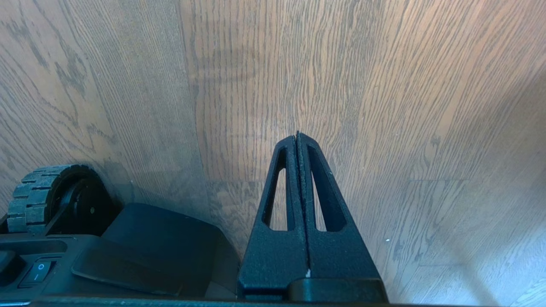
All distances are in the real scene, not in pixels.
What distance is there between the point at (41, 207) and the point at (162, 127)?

~19.0cm

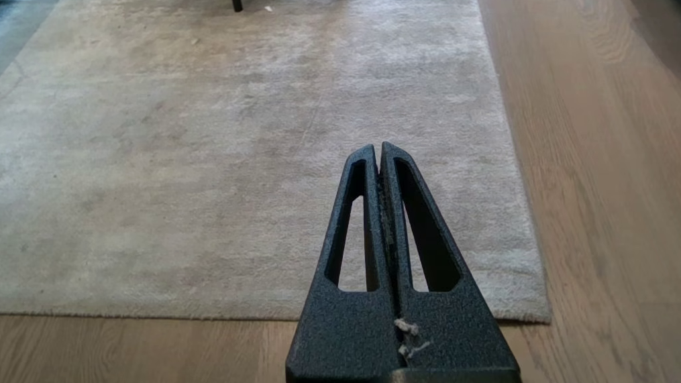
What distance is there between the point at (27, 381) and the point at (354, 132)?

~78.6cm

